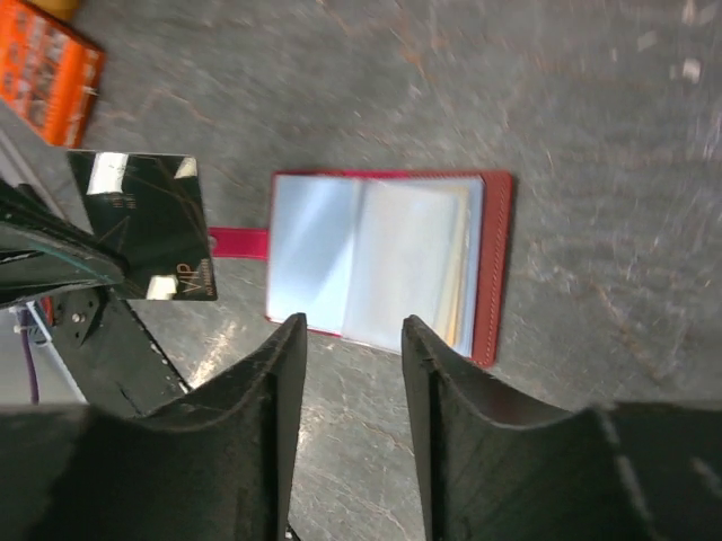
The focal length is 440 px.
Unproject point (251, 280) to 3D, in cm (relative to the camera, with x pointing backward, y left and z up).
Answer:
(-32.3, 7.9, -0.6)

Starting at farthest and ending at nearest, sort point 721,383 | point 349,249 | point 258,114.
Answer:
point 258,114 > point 349,249 > point 721,383

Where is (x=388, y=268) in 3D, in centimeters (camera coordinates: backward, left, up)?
(-25.4, -1.7, 0.2)

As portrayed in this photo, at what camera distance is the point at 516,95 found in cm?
22.6

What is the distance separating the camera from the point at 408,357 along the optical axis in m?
0.122

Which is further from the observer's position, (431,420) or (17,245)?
(17,245)

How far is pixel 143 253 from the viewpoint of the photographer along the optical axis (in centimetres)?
21.6

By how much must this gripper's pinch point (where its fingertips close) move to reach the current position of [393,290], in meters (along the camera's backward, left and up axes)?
(-0.104, -0.022, 0.007)

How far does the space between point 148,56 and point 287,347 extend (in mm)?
372

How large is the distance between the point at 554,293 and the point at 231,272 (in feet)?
0.735

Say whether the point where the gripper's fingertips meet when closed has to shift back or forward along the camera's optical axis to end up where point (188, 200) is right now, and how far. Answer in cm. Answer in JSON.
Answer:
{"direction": "forward", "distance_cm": 4.9}

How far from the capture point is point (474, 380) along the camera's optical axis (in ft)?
0.294

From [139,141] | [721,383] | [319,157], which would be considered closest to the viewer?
[721,383]

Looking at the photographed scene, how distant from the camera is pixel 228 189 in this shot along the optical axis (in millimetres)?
332

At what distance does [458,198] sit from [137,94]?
31.5cm

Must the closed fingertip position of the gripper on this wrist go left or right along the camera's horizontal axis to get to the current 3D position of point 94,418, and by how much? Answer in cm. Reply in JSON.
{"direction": "left", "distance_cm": 1.9}

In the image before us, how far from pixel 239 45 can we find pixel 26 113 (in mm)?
272

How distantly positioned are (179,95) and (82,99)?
128 mm

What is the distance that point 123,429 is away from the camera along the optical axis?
38 millimetres

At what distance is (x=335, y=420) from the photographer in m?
0.288

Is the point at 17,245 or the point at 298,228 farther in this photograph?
the point at 298,228

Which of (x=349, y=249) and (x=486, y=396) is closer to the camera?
(x=486, y=396)

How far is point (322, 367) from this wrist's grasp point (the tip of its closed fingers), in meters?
0.152

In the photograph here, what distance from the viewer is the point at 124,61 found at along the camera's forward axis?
394mm

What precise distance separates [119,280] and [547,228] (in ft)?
0.709

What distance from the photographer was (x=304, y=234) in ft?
0.929

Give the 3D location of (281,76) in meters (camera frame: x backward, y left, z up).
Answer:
(-0.303, 0.053, 0.135)
